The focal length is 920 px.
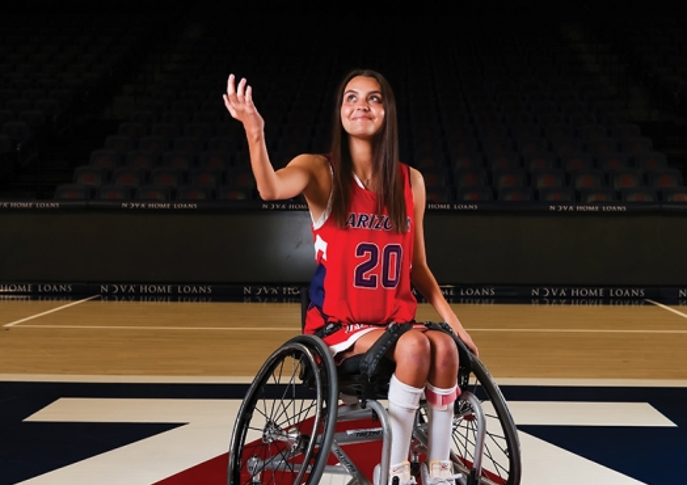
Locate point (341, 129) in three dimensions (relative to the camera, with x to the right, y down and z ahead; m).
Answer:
(-0.01, -0.32, 2.61)

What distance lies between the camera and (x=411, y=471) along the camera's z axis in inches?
100.0

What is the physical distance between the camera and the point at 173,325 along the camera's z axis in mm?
6691

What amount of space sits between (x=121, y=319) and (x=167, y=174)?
109 inches

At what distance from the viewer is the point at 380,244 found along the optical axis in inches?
99.0

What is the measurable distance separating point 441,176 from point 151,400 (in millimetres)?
5891

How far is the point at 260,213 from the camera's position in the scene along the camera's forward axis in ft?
28.3

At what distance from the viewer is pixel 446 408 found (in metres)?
2.29

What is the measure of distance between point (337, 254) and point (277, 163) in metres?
7.47

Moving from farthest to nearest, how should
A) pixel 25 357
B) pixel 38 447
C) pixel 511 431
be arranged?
pixel 25 357
pixel 38 447
pixel 511 431

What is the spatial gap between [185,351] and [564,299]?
4.19 meters

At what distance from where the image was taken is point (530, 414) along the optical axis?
12.6ft

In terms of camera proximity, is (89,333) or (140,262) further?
(140,262)

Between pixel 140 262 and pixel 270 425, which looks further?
pixel 140 262

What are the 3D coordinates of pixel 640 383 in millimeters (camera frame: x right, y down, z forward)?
(1495, 710, 4595)

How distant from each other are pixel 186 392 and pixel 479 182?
5.65 meters

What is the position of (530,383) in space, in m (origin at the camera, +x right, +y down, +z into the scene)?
(0.93, 0.70, 4.56)

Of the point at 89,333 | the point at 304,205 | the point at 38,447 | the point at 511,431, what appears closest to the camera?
the point at 511,431

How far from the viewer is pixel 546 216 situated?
8545 mm

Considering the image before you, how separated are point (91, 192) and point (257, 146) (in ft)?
24.0

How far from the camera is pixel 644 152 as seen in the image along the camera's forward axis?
1018cm

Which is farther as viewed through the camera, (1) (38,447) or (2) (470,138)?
(2) (470,138)

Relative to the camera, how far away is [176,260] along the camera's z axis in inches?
343
